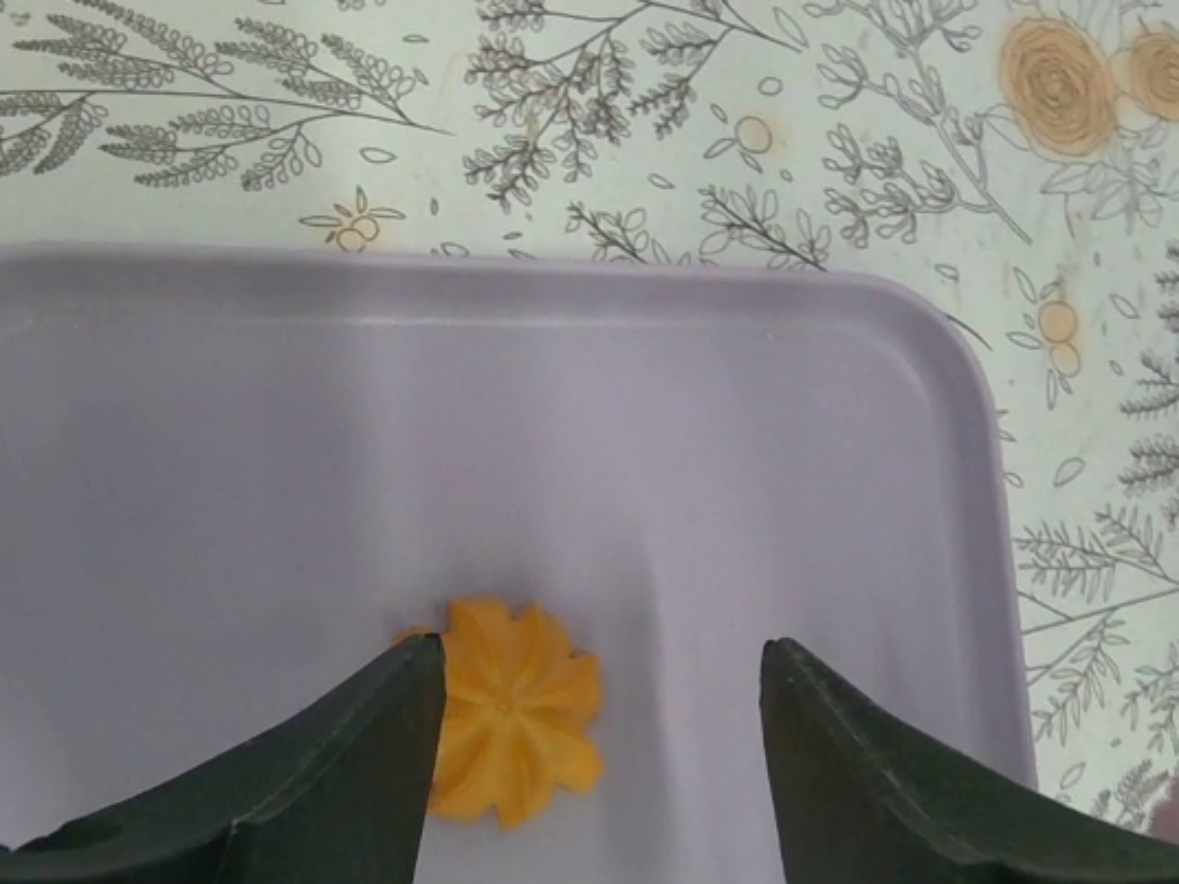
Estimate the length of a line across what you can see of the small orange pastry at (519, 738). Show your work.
True size ≈ 4.2 cm
Opposite edges: (512, 828), (530, 604)
Apparent size = sqrt((530 - 512)^2 + (828 - 604)^2) = 225 px
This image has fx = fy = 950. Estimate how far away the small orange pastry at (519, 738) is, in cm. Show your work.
Distance = focal length * true size / apparent size = 950 * 4.2 / 225 = 17.7 cm
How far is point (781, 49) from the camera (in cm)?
22.3
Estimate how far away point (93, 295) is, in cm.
16.4
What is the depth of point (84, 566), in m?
0.162
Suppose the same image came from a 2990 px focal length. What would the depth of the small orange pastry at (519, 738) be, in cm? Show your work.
Distance = focal length * true size / apparent size = 2990 * 4.2 / 225 = 55.8 cm
